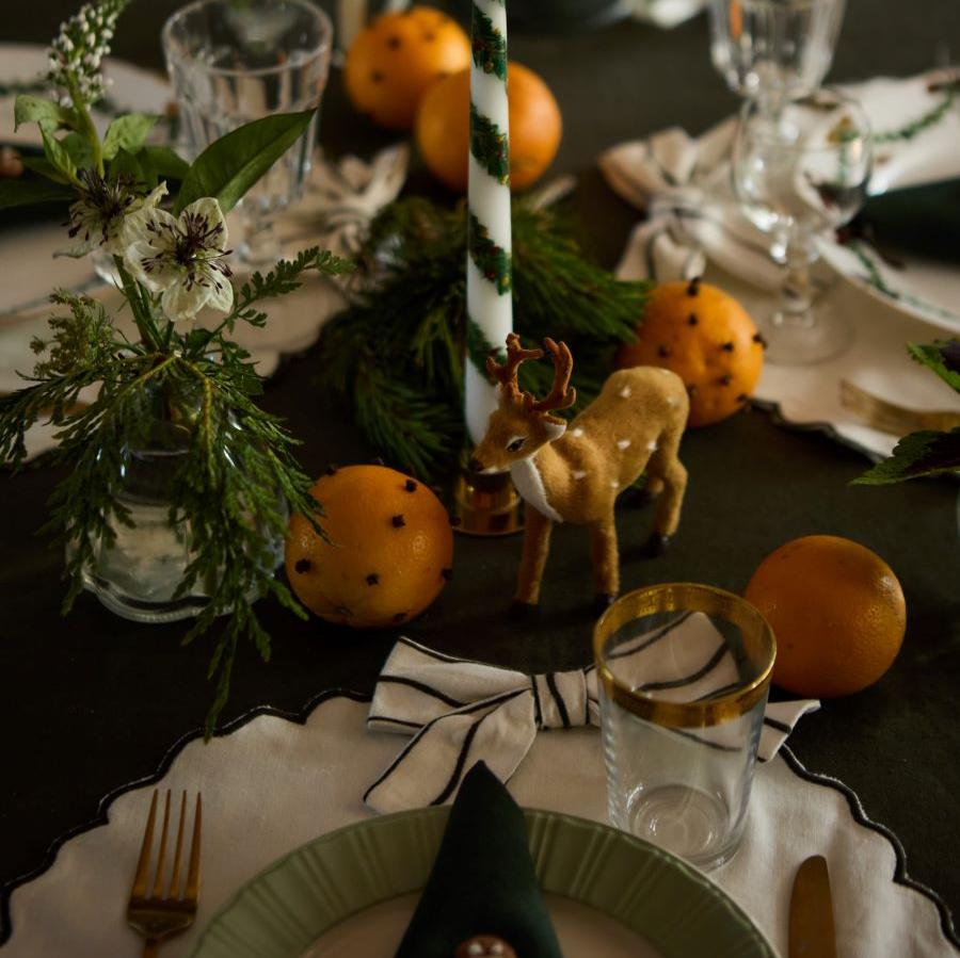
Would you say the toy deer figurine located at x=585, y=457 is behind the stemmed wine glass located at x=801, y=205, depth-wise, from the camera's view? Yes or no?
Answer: No
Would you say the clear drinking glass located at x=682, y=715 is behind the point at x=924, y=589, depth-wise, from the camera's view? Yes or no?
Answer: No
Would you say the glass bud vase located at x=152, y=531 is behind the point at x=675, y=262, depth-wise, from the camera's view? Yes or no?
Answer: No
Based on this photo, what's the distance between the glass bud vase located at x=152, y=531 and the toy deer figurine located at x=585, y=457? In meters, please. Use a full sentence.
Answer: The distance separating the glass bud vase located at x=152, y=531 and the toy deer figurine located at x=585, y=457 is roughly 0.21m.
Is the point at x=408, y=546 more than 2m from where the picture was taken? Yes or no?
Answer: No
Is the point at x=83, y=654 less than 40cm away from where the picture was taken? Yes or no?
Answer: No
